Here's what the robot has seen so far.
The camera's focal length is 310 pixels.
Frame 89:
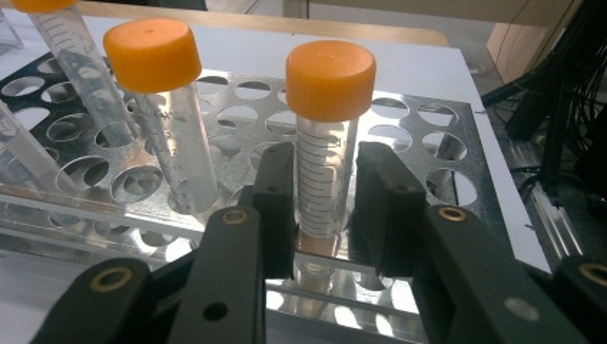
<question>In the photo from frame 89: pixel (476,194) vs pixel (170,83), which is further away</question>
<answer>pixel (476,194)</answer>
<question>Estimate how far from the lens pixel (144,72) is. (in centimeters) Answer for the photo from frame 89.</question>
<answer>7.2</answer>
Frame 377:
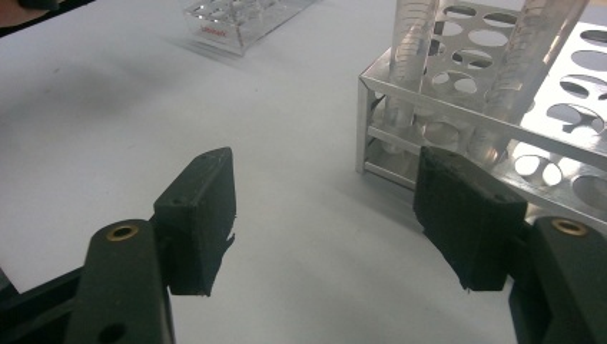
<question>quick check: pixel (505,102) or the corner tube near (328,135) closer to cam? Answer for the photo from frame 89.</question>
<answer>corner tube near (328,135)</answer>
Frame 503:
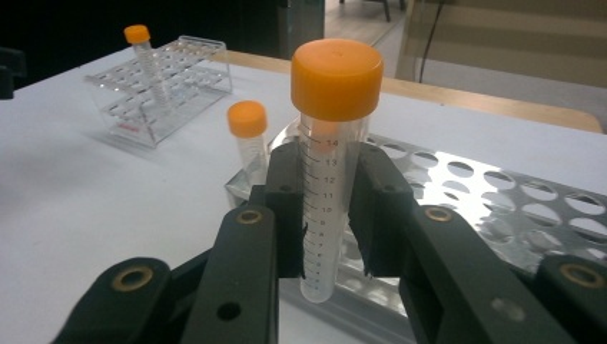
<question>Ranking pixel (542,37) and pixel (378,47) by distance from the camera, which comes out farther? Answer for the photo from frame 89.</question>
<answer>pixel (542,37)</answer>
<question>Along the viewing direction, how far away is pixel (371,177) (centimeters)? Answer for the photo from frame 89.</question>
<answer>8.5</answer>
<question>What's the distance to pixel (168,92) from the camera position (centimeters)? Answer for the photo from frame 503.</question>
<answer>36.6</answer>
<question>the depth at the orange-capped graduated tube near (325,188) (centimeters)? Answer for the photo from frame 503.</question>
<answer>8.4</answer>
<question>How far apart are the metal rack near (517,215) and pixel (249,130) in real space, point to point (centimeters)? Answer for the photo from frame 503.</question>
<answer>15.9</answer>
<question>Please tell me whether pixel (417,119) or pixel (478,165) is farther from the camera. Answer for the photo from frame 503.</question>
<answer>pixel (417,119)</answer>
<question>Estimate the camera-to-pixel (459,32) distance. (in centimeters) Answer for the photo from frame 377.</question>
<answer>17.5</answer>
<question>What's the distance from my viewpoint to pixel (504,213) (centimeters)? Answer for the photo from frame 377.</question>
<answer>7.0</answer>
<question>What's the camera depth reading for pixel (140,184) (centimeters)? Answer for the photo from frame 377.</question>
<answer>21.7</answer>
